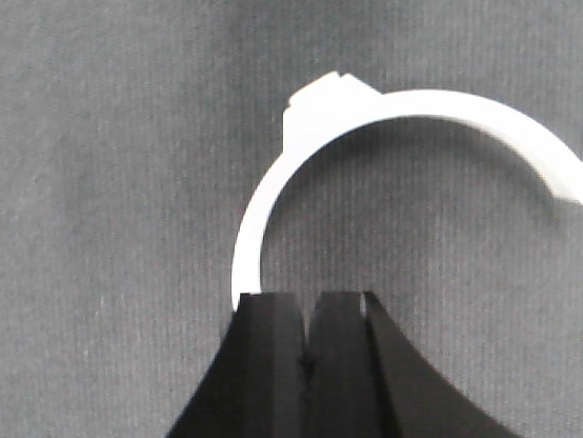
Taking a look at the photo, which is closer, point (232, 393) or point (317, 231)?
point (232, 393)

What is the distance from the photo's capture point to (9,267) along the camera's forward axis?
0.191 meters

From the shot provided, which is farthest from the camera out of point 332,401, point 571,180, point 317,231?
point 317,231

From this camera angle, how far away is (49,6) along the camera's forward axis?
0.176 m

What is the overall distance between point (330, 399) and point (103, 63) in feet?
0.477

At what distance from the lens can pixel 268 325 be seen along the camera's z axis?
9.6cm

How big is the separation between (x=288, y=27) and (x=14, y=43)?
94mm

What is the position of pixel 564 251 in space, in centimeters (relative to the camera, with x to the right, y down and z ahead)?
(9.2, 1.1, 17.5)

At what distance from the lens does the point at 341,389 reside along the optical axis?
8.0 cm

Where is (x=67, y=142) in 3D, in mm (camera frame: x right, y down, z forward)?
(-77, -27, 182)

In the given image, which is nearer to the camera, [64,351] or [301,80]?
[301,80]

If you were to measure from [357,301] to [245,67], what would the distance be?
101mm

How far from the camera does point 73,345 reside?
0.193 meters

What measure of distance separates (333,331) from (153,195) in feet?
0.353

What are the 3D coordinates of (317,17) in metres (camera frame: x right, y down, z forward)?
(0.009, -0.067, 0.170)

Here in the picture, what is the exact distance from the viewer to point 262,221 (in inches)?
6.43

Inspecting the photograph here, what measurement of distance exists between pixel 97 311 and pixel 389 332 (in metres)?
0.131

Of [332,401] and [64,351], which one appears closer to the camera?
[332,401]

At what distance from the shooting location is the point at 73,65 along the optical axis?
0.585 ft

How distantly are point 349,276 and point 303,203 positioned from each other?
0.098 feet

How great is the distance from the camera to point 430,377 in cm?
7.9

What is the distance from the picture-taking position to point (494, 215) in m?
0.175

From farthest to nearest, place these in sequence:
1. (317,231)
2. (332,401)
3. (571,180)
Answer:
(317,231), (571,180), (332,401)
